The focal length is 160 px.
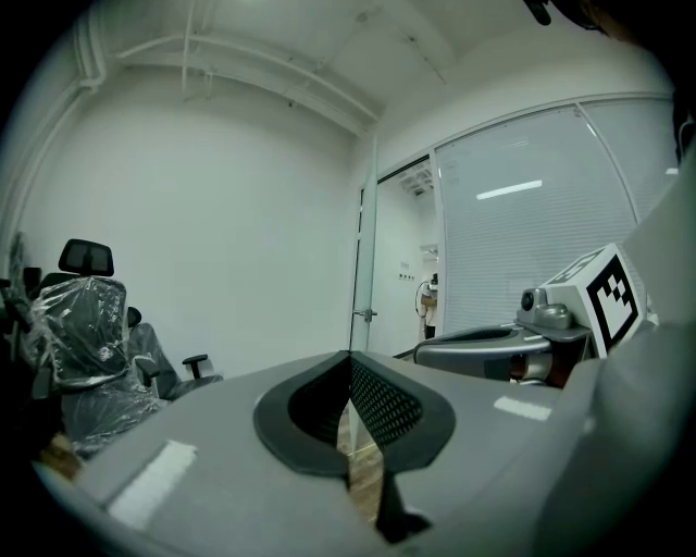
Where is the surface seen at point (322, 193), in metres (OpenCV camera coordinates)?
(-0.291, -0.903, 1.661)

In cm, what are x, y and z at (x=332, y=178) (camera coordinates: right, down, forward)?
(-19.7, -112.9, 173.9)

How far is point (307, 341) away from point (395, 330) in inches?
33.57

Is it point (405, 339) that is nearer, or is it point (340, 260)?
point (405, 339)

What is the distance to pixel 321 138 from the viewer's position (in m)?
1.640

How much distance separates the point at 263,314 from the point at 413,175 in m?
1.749

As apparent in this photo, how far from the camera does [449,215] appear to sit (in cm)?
94.1

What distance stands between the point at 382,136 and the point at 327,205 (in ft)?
3.267

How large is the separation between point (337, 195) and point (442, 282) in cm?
147.0

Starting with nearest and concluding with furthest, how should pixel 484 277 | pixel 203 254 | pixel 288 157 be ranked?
pixel 484 277, pixel 203 254, pixel 288 157

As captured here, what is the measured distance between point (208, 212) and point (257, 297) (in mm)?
799

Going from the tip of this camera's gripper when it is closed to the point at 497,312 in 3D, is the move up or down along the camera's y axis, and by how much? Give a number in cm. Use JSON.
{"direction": "down", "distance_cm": 14.2}

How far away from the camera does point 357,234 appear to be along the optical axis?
1.644 m

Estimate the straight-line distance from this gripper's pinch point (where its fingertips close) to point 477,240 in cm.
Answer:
104.3

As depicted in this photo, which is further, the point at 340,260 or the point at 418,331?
the point at 340,260

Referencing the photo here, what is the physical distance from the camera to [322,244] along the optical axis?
165.5cm

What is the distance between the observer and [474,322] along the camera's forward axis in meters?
0.772

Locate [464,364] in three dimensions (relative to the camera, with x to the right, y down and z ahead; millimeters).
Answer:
(83, 64, 95)

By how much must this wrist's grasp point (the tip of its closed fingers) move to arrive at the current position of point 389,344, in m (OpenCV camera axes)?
(0.319, 0.498, 1.136)

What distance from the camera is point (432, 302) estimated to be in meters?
1.022

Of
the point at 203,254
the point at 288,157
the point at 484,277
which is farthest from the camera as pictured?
the point at 288,157

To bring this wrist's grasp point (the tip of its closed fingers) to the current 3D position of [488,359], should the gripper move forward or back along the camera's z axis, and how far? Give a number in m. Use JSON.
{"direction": "back", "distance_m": 0.027}

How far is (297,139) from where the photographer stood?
57.49 inches

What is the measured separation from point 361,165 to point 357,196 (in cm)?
41.4

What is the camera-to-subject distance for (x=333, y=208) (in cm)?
174.7

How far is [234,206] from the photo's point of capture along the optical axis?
3.731 ft
